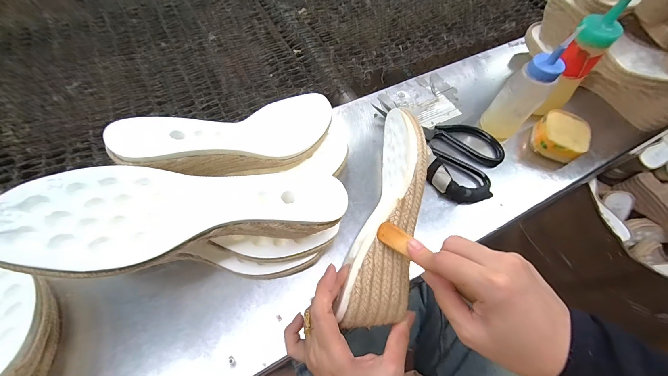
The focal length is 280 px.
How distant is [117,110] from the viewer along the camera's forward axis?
442 mm

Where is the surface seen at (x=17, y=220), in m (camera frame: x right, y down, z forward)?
(-0.195, 0.020, 0.174)

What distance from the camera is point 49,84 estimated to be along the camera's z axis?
45.9 cm

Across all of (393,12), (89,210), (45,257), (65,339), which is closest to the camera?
(45,257)

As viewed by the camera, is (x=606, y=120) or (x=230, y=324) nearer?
(x=230, y=324)

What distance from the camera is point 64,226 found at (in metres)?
0.187

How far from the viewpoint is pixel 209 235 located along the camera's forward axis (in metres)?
0.224

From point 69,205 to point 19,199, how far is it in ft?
0.078

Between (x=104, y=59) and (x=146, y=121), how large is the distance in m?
0.377

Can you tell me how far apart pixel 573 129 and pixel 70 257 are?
1.777 feet

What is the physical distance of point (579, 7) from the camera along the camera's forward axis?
1.312 feet

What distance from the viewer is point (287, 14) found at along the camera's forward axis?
565 millimetres

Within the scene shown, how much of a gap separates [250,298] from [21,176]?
0.360 m

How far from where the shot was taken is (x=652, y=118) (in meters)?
0.409

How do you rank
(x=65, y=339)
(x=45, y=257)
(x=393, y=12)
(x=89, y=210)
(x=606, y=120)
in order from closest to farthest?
1. (x=45, y=257)
2. (x=89, y=210)
3. (x=65, y=339)
4. (x=606, y=120)
5. (x=393, y=12)

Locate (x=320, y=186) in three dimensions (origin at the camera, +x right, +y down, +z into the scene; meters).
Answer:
(-0.012, -0.001, 0.248)

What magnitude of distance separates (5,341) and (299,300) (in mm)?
240

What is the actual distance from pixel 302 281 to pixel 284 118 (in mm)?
192

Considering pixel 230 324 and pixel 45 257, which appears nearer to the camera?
pixel 45 257

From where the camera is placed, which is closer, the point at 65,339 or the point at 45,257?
the point at 45,257

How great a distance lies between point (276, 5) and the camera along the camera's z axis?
577mm

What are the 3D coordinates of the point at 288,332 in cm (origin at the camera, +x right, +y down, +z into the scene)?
(-4.4, 13.9, 27.3)

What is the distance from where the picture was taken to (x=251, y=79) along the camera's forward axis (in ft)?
1.584
